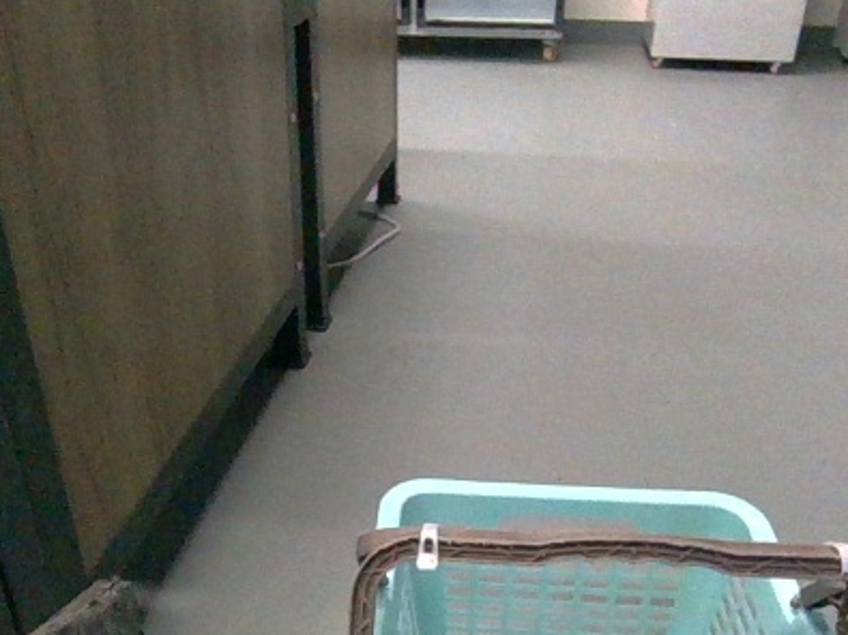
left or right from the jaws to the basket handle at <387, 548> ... left
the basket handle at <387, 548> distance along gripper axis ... 27 centimeters
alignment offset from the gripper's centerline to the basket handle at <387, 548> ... 1 centimeter to the left, 21 centimeters down
